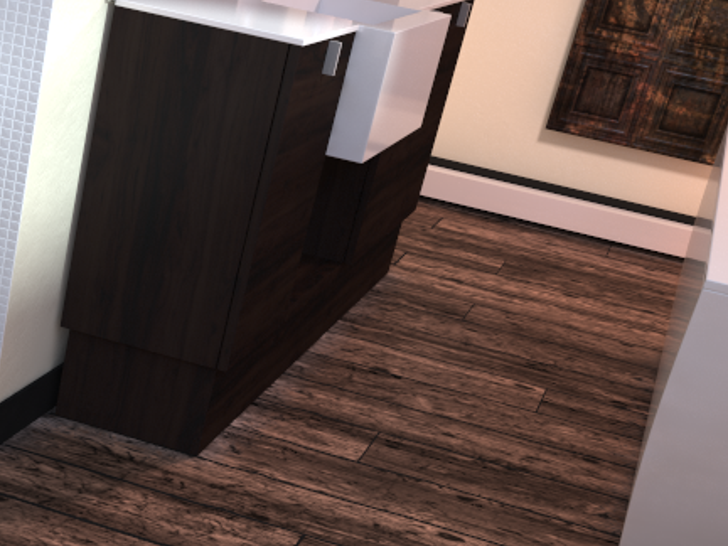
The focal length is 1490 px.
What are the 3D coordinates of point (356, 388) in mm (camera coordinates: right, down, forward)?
(-18, 278, 3620)

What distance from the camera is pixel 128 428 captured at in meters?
3.04

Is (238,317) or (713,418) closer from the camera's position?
(713,418)

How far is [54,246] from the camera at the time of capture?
9.45 ft

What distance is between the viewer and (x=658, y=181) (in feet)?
19.2

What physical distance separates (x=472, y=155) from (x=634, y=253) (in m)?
0.76

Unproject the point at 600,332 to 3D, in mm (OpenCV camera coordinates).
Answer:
(696, 183, 4545)

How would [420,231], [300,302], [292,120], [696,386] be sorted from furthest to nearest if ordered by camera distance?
[420,231], [300,302], [292,120], [696,386]

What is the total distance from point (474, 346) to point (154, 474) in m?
1.46

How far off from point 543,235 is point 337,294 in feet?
6.08

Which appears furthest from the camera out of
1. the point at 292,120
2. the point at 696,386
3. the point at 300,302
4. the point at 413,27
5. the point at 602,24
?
the point at 602,24

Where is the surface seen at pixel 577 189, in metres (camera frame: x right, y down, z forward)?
(0.81, -0.31, 5.93)

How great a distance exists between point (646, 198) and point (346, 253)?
2285mm

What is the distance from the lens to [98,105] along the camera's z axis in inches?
112

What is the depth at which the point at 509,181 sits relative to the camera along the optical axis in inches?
230

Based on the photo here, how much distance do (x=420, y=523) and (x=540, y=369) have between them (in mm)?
1209

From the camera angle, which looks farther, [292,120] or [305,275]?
[305,275]

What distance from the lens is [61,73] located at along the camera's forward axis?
2.68 meters

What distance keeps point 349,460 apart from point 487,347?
1079 mm

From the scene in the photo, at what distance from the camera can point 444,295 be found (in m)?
4.60

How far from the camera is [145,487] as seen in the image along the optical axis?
282 cm

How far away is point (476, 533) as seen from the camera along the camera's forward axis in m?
2.95

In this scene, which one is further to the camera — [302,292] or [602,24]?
[602,24]
